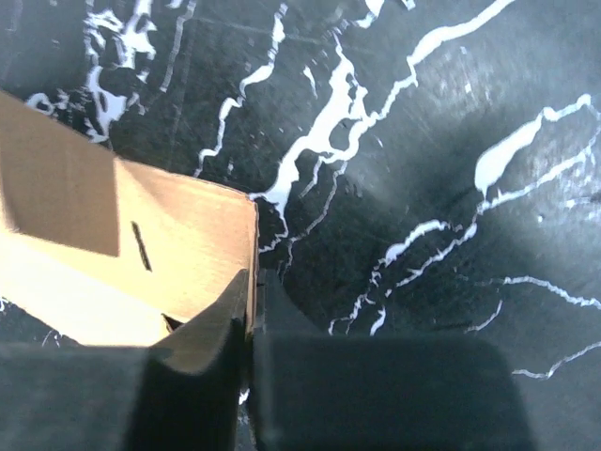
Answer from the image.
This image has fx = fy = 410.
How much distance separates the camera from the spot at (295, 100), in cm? 15.9 cm
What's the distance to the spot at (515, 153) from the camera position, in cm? 13.6 cm
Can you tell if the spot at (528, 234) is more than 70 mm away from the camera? yes
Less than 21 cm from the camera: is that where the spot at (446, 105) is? yes
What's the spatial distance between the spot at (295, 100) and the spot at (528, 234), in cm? 9.5 cm
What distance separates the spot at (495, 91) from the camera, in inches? 5.3 in
